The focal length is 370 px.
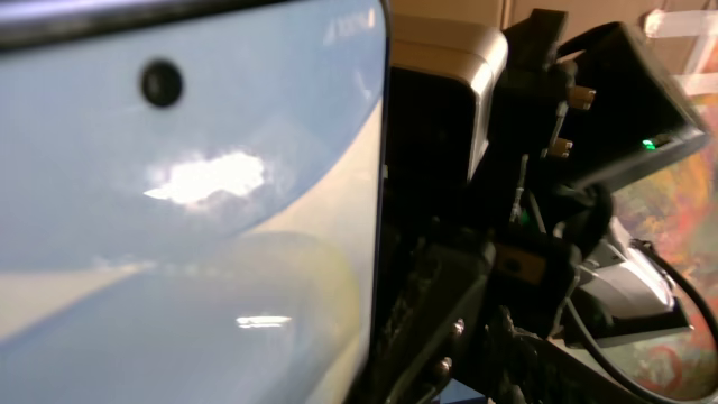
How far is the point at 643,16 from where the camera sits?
74.7 cm

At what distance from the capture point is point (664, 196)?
41.71 inches

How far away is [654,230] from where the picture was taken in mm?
1140

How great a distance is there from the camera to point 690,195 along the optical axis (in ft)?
3.454

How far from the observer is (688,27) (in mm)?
757

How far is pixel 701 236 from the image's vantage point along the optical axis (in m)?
1.144

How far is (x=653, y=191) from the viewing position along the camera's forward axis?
104.9 centimetres

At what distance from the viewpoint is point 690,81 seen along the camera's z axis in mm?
823
